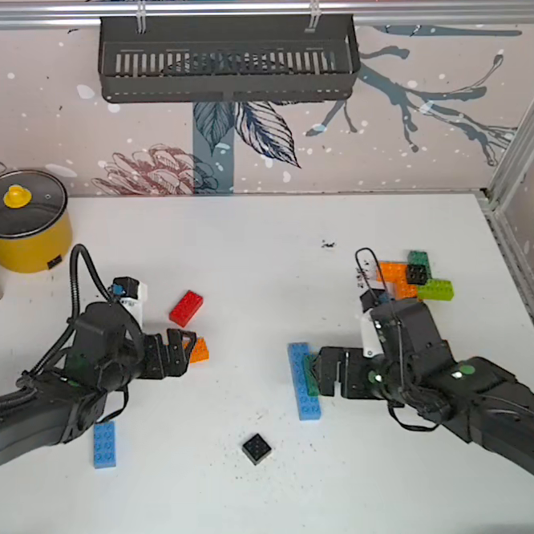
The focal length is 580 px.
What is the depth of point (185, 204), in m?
1.257
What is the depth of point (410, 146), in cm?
119.3
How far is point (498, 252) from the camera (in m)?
1.144
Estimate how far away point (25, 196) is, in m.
1.052
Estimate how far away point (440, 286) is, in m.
1.039
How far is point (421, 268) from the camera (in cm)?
104.0
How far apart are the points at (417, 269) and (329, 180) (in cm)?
29.9
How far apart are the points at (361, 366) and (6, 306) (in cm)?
64.4
